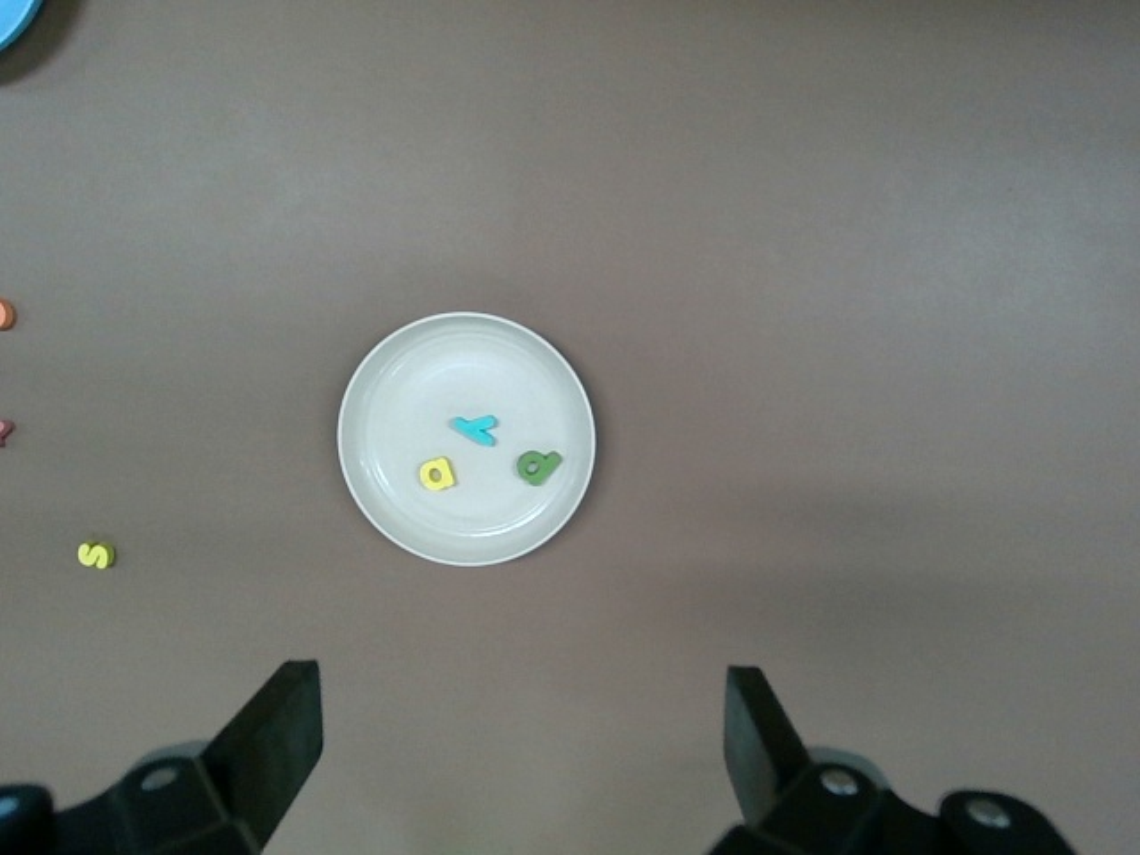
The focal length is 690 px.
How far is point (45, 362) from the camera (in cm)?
54.5
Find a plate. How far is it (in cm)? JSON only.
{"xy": [465, 431], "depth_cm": 54.8}
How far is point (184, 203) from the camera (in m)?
0.53
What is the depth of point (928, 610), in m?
0.58
